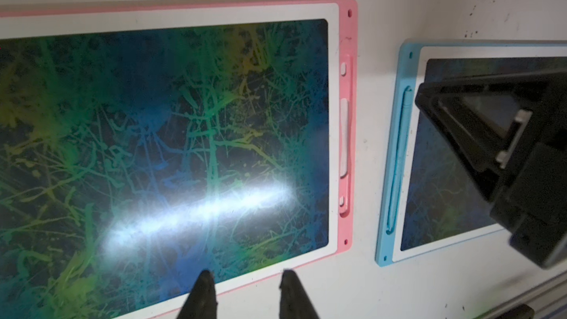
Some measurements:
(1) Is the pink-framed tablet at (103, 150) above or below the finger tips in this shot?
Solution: Above
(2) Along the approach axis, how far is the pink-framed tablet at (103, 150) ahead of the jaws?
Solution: Approximately 72 mm
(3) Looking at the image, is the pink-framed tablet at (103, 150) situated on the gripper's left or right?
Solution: Left
